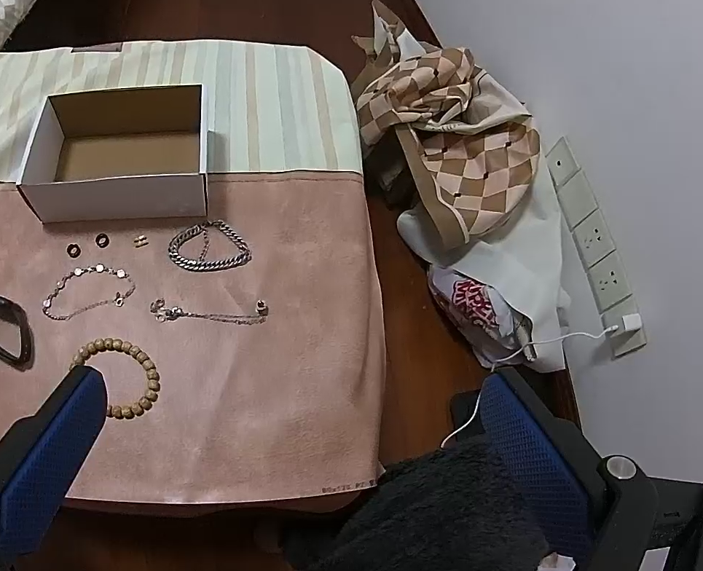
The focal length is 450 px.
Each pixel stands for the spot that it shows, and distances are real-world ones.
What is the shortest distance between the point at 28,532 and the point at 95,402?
41 mm

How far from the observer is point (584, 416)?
2.690 feet

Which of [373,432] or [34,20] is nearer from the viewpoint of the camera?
[373,432]

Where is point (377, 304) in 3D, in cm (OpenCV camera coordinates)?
(2.6, 1.9, 44.9)

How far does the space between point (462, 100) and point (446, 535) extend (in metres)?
0.773

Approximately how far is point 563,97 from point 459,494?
795 millimetres

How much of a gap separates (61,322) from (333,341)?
0.251 meters

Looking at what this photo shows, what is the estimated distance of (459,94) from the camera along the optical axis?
0.825m

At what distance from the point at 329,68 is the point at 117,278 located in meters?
0.365

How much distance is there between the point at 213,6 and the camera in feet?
3.992

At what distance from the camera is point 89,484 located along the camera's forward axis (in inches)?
11.82

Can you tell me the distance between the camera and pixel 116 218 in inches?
15.47

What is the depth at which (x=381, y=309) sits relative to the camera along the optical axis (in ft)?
1.471

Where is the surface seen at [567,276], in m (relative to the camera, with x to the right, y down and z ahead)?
(0.446, -0.010, 0.847)

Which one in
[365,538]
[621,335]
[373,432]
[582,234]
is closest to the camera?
[365,538]

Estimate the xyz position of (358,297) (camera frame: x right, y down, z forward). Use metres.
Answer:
(0.006, 0.011, 0.428)

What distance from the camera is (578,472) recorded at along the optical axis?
0.240 feet

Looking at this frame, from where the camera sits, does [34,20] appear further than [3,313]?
Yes

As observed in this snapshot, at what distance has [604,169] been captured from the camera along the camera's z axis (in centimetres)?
72.8

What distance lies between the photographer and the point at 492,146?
0.837m

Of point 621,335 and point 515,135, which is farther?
point 515,135

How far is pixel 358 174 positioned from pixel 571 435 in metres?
0.432

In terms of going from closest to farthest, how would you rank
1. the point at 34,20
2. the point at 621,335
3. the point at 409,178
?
the point at 621,335, the point at 409,178, the point at 34,20
